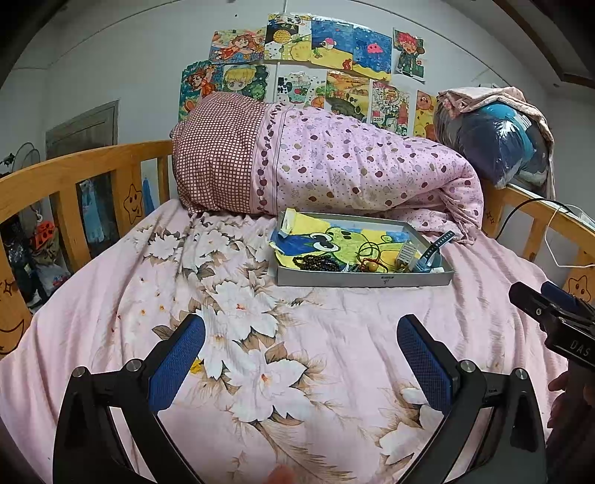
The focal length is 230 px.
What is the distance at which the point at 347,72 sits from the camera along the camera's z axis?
97.3cm

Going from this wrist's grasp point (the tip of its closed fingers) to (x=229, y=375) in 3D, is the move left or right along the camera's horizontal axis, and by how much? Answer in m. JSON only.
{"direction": "left", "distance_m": 0.071}

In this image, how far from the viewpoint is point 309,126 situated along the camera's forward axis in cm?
57.0

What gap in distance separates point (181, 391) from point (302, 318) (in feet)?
0.576

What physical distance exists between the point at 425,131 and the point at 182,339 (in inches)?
63.41

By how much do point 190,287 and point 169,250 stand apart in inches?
5.46

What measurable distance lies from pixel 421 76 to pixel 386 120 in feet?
1.501

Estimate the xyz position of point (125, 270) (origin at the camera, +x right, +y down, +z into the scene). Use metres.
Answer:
(-0.272, 0.031, 0.282)

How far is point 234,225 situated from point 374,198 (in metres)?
0.355

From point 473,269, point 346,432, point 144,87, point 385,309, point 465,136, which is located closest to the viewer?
point 346,432

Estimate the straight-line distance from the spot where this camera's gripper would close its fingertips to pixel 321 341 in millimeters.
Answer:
149

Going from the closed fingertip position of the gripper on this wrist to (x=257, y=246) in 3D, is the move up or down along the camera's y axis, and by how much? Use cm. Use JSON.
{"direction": "up", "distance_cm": 4.4}

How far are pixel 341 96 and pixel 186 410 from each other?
4.544 ft

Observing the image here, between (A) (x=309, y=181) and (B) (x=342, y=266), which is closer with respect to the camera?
(B) (x=342, y=266)

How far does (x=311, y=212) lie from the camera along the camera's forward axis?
572 mm

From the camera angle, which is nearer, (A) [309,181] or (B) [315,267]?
(B) [315,267]

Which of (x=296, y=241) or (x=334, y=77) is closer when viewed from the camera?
(x=296, y=241)

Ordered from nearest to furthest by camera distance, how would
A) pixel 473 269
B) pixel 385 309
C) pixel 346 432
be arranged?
pixel 346 432
pixel 385 309
pixel 473 269

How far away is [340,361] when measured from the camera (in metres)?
0.233

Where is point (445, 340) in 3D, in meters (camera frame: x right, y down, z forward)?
(0.208, 0.127, 0.257)

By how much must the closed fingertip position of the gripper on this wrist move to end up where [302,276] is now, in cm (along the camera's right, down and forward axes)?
(0.5, 0.5, 22.2)

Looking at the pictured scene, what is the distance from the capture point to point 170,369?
0.231 ft

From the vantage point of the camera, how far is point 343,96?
1044mm

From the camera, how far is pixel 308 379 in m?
0.208

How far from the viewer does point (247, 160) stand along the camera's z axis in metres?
0.518

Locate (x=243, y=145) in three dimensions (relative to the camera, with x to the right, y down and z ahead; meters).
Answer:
(-0.140, -0.267, 0.524)

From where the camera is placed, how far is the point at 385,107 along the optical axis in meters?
1.085
